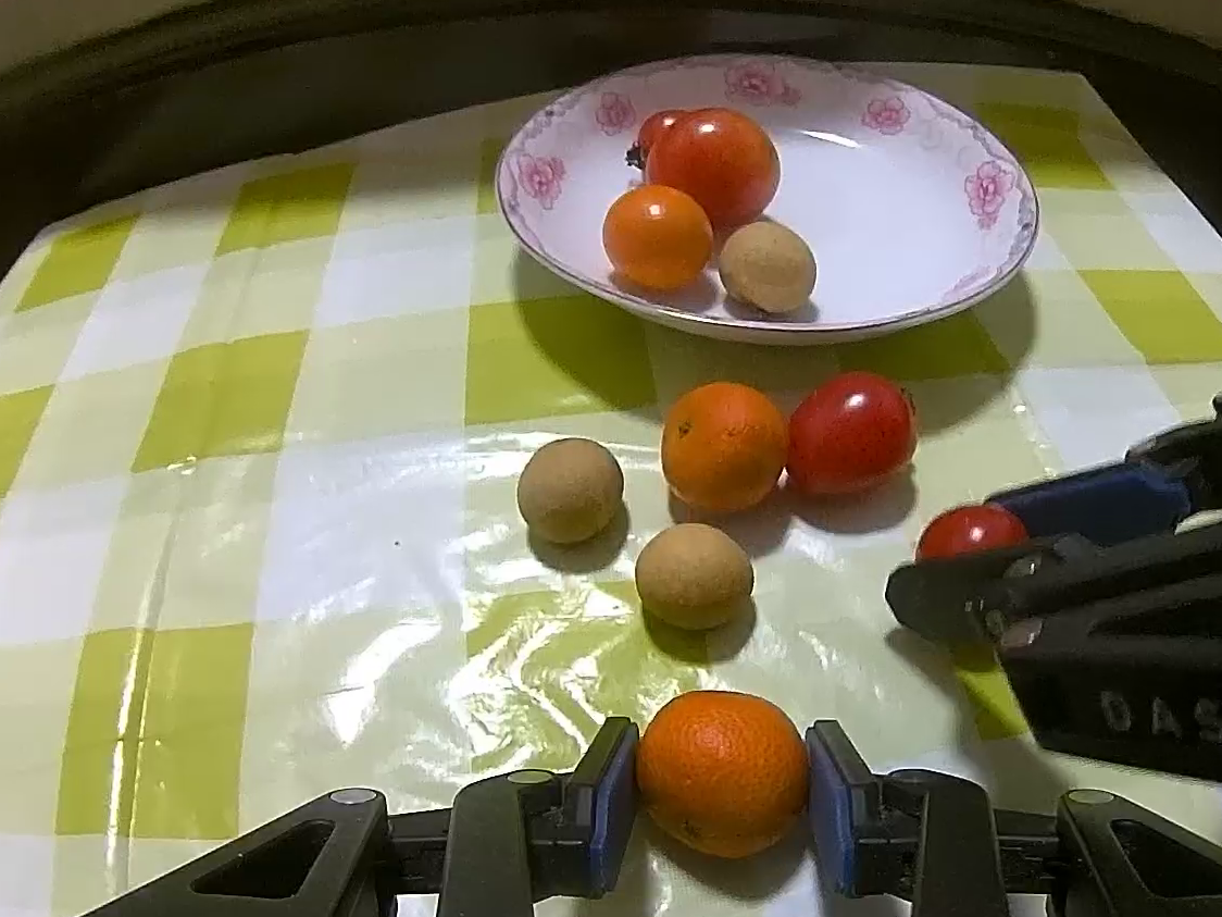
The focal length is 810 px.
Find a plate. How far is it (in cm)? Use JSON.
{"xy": [913, 209], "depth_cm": 27.6}
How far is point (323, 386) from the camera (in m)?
0.224
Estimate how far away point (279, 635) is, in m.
0.176
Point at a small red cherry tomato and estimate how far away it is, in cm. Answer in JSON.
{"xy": [852, 430], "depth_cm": 19.5}
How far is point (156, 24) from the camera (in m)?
0.244
